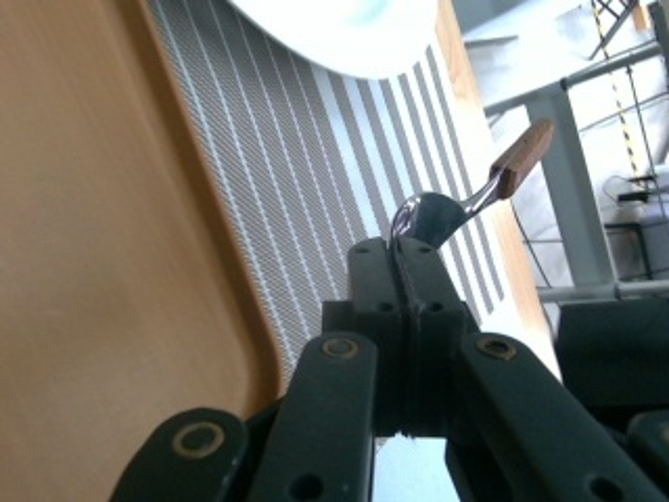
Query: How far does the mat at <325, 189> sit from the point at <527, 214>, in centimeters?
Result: Around 225.1 cm.
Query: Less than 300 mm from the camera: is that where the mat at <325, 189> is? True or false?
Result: true
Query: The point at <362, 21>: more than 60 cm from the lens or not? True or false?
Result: false
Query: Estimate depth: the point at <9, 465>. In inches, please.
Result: 4.8 in or so.
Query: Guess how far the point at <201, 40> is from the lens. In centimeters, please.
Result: 18.3 cm, roughly.
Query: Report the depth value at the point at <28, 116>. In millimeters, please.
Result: The depth is 135 mm.
